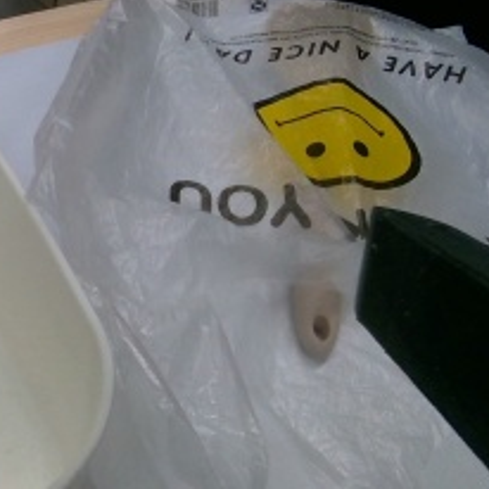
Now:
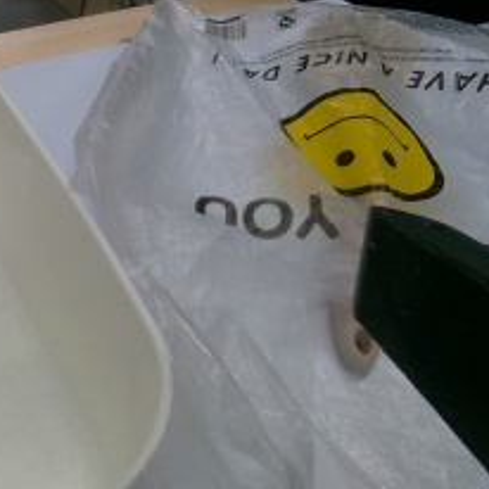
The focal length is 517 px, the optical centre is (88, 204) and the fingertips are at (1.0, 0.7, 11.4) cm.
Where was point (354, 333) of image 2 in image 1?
[313, 319]
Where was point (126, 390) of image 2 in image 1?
[79, 387]
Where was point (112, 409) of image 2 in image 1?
[69, 406]
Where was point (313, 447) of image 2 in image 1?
[272, 434]
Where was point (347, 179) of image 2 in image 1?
[319, 170]
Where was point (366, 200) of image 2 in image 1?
[337, 192]
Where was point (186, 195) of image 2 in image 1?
[160, 180]
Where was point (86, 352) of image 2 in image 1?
[45, 349]
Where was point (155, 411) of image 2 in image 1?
[98, 409]
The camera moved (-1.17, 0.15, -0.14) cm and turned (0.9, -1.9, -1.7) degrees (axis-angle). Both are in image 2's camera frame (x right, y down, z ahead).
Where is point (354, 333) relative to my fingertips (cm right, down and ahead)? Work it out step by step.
Same point in image 1: (313, 319)
Lens distortion: small
Corrected for the turn = (313, 319) rotated by (-0.9, 1.9, 1.7) degrees = (331, 336)
Disparity in x = 331 - 354 = -23 px
Pixels from centre = 331 - 88 = 243 px
Depth = (focal length * move right - pixels from centre * move ahead) / disparity = (517 * (-1.17) - 243 * (-0.14)) / (-23) = (-604.89 - (-34.02)) / (-23) = -570.87 / (-23) = 24.8 cm
Right of the camera = (x - centre x) * depth / focal length = (354 - 88) * 24.8 / 517 = 12.8 cm
Down from the camera = (y - centre y) * depth / focal length = (333 - 204) * 24.8 / 517 = 6.2 cm
Offset = (right, down, depth) - fingertips = (12.8, 6.2, 24.8) - (1.0, 0.7, 11.4) = (11.8, 5.5, 13.4) cm
Between the fingers? no
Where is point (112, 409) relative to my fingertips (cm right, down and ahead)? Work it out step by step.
Same point in image 1: (69, 406)
Lens distortion: small
Corrected for the turn = (69, 406) rotated by (-0.9, 1.9, 1.7) degrees = (80, 415)
Disparity in x = 80 - 112 = -32 px
Pixels from centre = 80 - 88 = -8 px
Depth = (focal length * move right - pixels from centre * move ahead) / disparity = (517 * (-1.17) - (-8) * (-0.14)) / (-32) = (-604.89 - 1.12) / (-32) = -606.01 / (-32) = 18.9 cm
Right of the camera = (x - centre x) * depth / focal length = (112 - 88) * 18.9 / 517 = 0.9 cm
Down from the camera = (y - centre y) * depth / focal length = (409 - 204) * 18.9 / 517 = 7.5 cm
Offset = (right, down, depth) - fingertips = (0.9, 7.5, 18.9) - (1.0, 0.7, 11.4) = (-0.1, 6.8, 7.5) cm
Between the fingers? no
